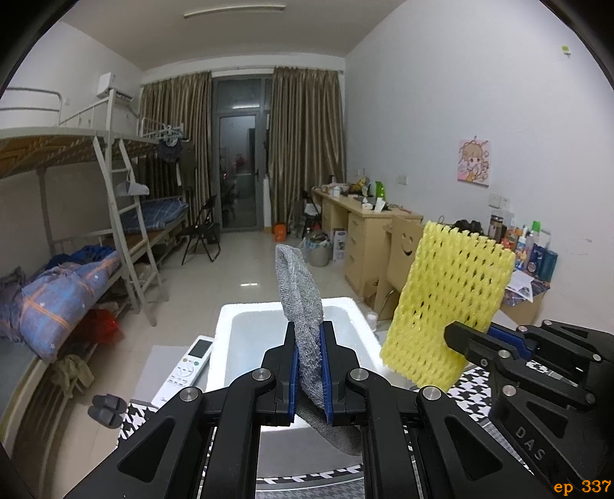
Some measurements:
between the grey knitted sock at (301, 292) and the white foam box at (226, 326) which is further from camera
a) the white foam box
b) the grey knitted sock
a
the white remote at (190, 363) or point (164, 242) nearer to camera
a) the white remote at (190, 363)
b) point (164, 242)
a
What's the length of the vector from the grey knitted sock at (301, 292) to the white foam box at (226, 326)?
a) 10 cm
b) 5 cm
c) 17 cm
c
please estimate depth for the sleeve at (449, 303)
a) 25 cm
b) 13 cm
b
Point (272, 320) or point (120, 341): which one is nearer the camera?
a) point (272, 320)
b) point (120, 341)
a
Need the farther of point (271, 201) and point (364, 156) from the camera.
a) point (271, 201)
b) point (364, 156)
a
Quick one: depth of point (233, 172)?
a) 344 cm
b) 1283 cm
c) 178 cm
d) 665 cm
a
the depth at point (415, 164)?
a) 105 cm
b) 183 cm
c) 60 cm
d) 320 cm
b
